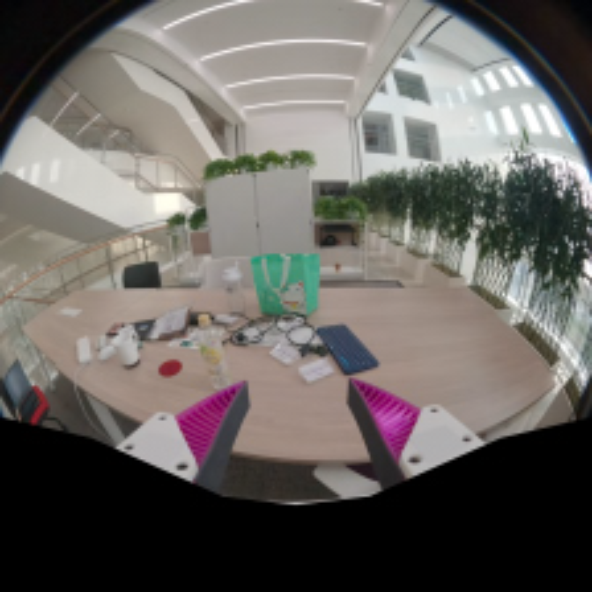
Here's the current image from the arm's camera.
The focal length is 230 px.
**Question:** In this picture, how far from the camera is the spot at pixel (149, 244) in m?
**Answer:** 4.81 meters

**Question:** Quick check: how far is the spot at pixel (384, 128) from the spot at pixel (294, 479) in m?
**Answer:** 8.78 meters

**Question:** Distance from camera: which is greater, the spot at pixel (384, 128) or the spot at pixel (178, 120)?
**Answer:** the spot at pixel (384, 128)

**Question:** Could you check if the spot at pixel (294, 479) is closer to the camera than 0.4 meters? (yes/no)
**Answer:** no

**Question:** distance from camera to the spot at pixel (112, 318) in m?
**Answer:** 1.02 meters

